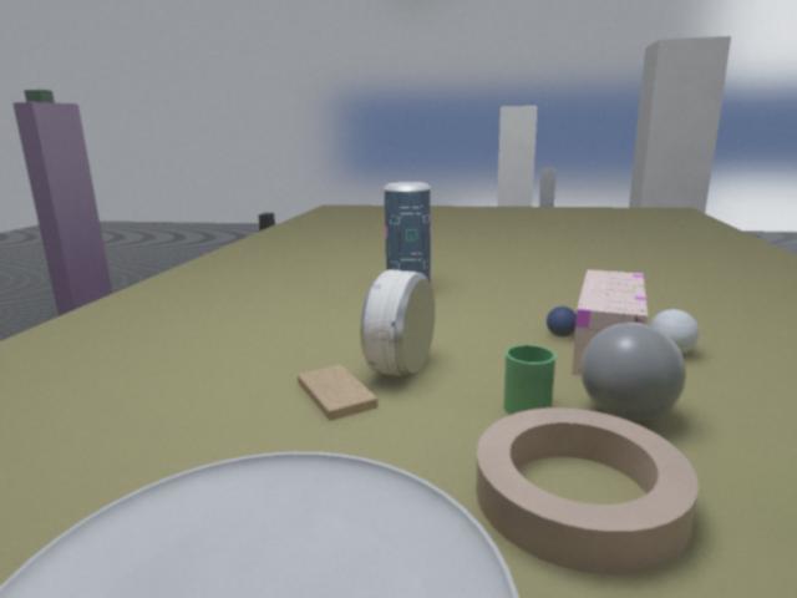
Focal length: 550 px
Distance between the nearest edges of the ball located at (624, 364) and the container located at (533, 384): 2 cm
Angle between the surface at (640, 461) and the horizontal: 90°
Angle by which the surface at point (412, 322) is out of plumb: 0°
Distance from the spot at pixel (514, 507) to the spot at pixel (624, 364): 14 cm
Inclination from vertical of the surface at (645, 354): 44°
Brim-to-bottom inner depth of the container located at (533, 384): 4 cm
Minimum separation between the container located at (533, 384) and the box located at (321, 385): 9 cm
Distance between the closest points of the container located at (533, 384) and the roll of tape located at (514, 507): 3 cm
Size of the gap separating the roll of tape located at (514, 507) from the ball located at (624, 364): 2 cm
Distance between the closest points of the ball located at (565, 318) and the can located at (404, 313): 12 cm
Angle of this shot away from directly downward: 73°
